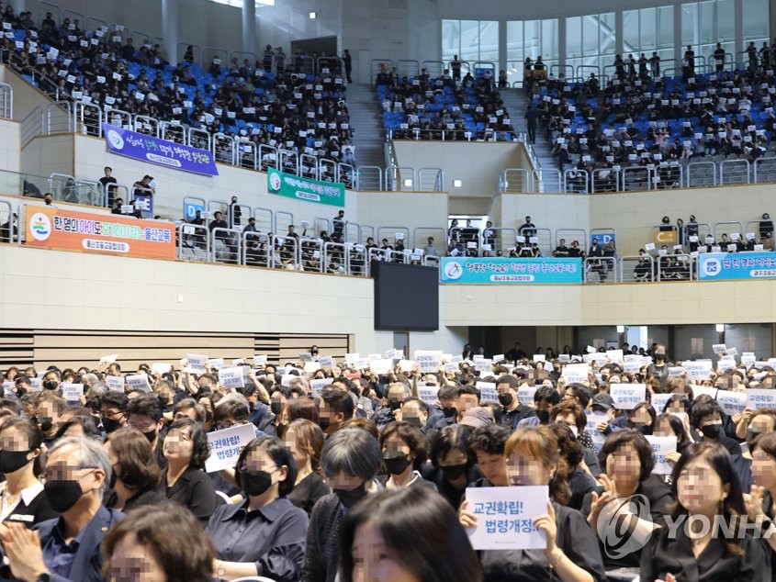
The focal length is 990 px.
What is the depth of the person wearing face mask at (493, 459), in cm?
551.6
